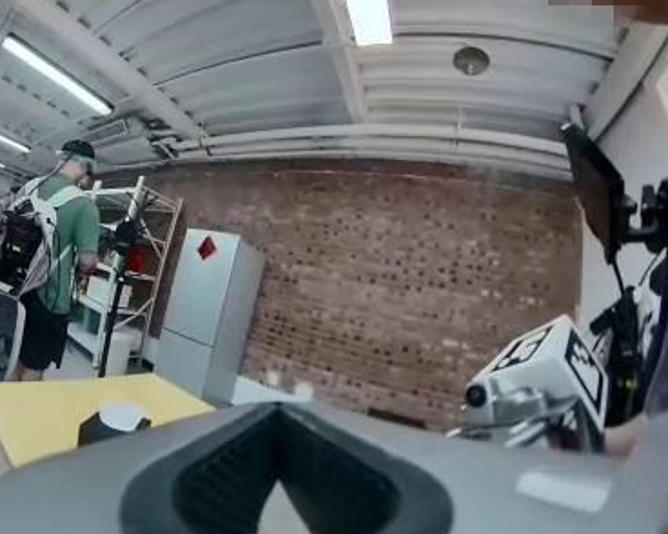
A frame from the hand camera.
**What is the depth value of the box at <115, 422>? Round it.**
0.4 metres

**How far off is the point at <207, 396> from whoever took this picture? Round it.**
1.8 metres

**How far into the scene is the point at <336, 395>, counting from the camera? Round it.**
2.1 metres

